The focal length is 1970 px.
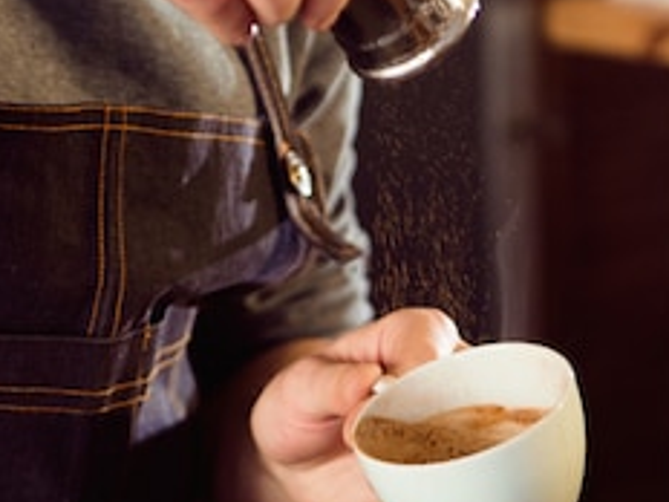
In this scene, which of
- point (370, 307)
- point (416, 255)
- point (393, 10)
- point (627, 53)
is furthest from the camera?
point (627, 53)

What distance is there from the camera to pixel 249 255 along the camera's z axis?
52.4 inches

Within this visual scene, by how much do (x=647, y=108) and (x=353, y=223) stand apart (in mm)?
1630

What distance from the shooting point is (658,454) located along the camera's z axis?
307 centimetres

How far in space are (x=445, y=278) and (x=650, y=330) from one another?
2097 millimetres

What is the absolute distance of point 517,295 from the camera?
130 cm

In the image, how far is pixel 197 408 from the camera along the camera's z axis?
4.89ft

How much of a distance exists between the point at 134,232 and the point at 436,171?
0.80ft

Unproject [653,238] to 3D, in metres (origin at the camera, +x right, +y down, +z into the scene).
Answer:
(0.50, -0.02, 3.13)

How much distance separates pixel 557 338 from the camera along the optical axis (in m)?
3.13

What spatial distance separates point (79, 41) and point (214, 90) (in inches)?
3.9

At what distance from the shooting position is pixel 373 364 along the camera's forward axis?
1208 mm

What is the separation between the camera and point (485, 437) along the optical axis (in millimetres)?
1058

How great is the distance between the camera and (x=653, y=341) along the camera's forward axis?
10.2 ft

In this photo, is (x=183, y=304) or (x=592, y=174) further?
(x=592, y=174)

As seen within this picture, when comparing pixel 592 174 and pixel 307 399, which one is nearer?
pixel 307 399

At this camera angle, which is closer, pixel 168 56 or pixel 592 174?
pixel 168 56

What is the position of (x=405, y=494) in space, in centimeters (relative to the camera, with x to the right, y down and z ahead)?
(4, 12, 100)

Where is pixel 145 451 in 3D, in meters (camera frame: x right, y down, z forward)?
(-0.13, 0.14, 1.35)

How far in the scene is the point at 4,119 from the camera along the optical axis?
1204mm

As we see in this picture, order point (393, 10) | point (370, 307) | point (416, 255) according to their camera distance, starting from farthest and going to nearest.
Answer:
point (370, 307) → point (416, 255) → point (393, 10)

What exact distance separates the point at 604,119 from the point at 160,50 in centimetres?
196

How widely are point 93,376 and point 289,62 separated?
0.29 m
